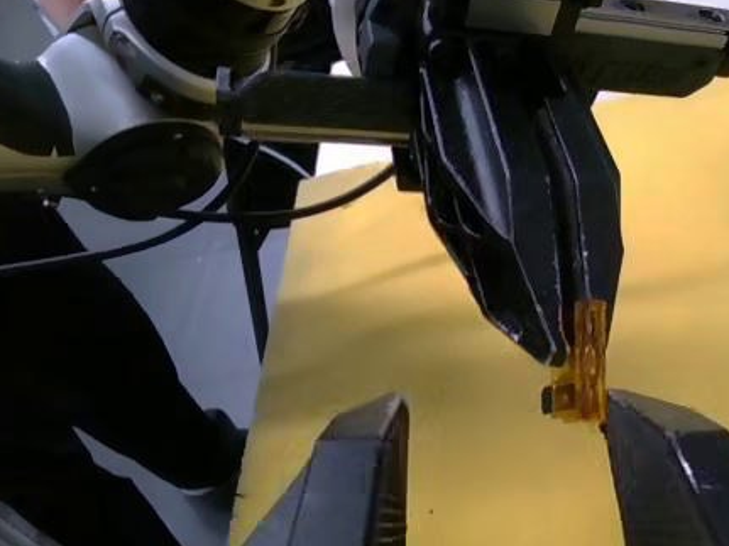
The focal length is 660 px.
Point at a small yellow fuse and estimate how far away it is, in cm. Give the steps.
Position in the image: (587, 365)
Opposite edges: (572, 419), (582, 299)
Apparent size = √((582 - 572)² + (419 - 299)²) = 120 px
Actual size ≈ 1.8 cm
Distance = focal length × actual size / apparent size = 660 × 1.8 / 120 = 9.9 cm
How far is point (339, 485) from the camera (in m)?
0.070
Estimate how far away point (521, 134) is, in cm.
11.9
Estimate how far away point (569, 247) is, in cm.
10.7
